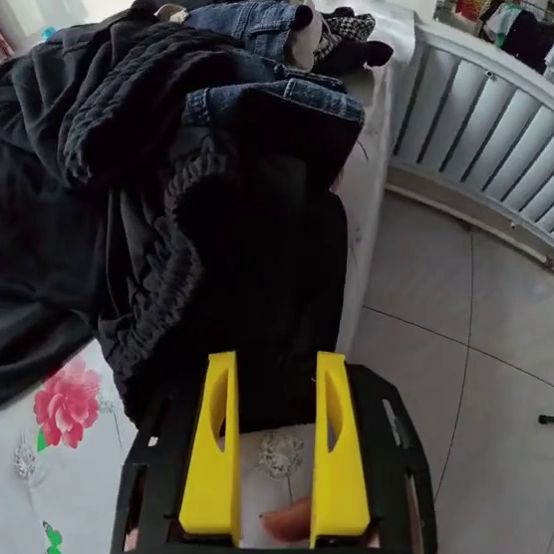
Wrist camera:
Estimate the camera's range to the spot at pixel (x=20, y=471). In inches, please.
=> 6.1
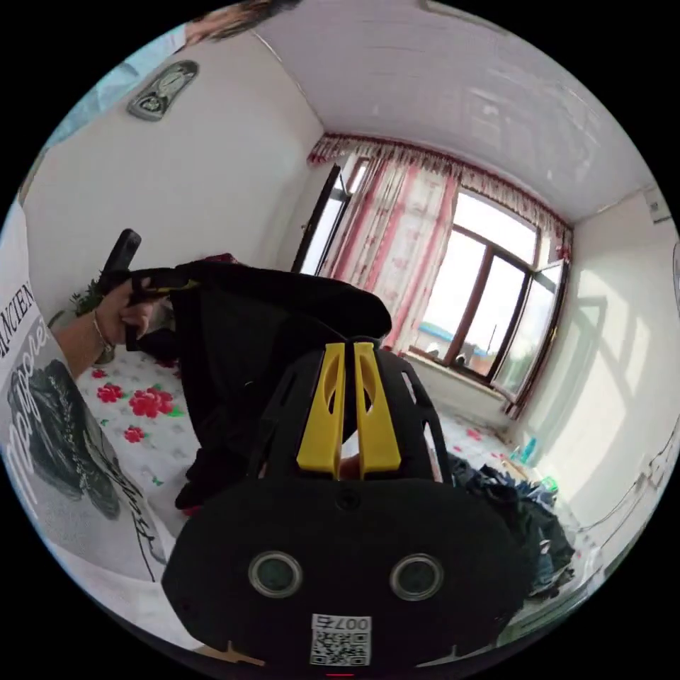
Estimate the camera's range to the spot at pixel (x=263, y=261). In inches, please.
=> 79.6
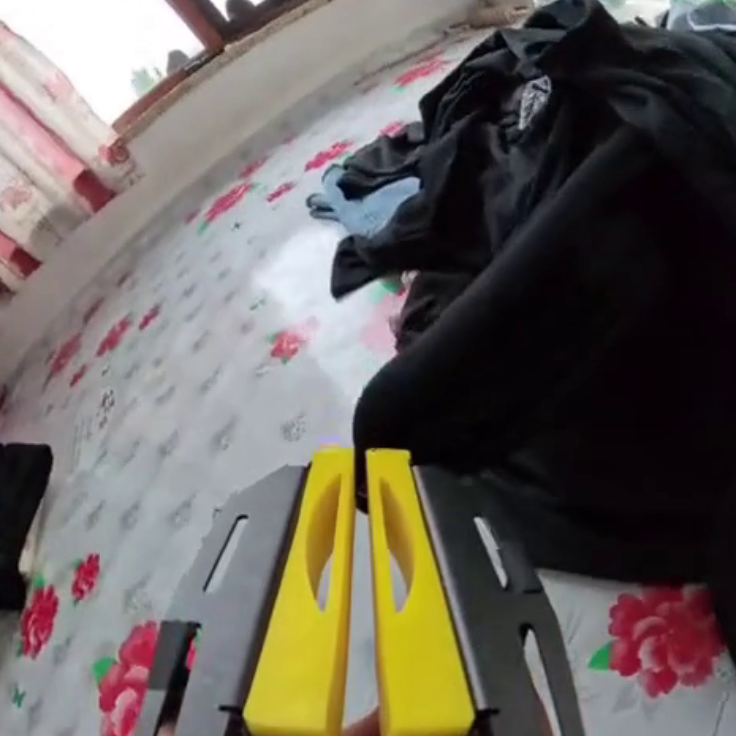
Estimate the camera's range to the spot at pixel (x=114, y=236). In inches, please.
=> 62.8
